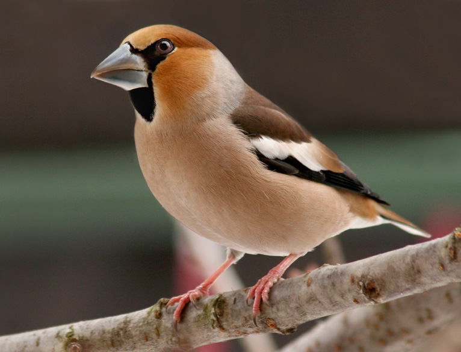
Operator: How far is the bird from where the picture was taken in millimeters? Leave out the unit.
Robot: 326
